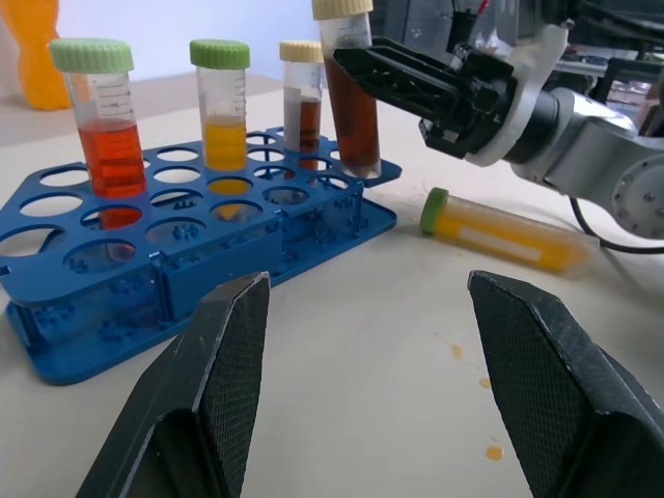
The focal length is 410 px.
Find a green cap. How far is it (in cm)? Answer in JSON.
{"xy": [434, 211], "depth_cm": 29.6}
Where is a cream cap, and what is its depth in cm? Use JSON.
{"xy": [301, 52], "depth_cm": 27.1}
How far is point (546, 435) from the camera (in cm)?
6.9
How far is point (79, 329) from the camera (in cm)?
19.2
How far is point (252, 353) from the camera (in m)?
0.086
